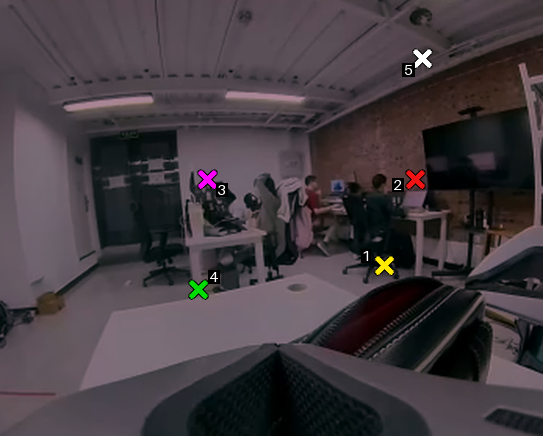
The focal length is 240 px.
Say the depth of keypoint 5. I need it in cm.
250 cm
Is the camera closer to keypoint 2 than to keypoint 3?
yep
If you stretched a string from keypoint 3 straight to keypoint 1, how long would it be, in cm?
364 cm
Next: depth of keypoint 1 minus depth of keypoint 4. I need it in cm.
106 cm
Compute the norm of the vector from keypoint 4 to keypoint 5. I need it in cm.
381 cm
